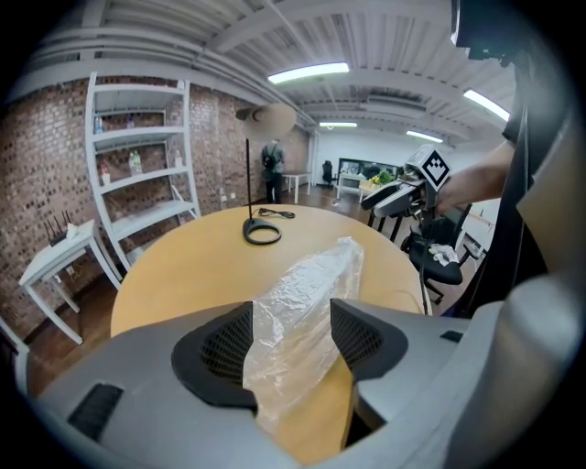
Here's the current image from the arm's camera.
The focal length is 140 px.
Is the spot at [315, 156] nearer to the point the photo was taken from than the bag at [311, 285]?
No
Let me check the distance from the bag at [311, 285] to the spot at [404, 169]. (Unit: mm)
Straight line: 349 mm.
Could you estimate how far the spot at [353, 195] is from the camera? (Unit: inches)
The depth is 194.5 in.
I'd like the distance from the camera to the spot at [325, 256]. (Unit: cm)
Roughly 42.7 cm from the viewpoint.
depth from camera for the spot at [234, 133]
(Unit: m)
The depth is 2.256 m.
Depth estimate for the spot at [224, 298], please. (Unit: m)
Roughly 0.283 m.
